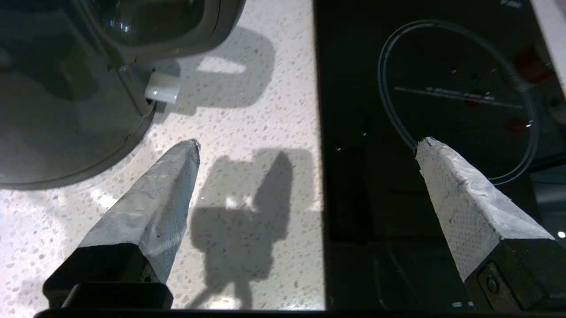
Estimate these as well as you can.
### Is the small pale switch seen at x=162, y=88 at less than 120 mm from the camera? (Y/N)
N

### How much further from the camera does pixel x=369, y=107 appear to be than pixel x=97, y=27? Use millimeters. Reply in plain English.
Depth difference is 156 mm.

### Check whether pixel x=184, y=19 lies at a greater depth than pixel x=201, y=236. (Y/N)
N

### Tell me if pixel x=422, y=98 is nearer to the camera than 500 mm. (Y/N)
Y

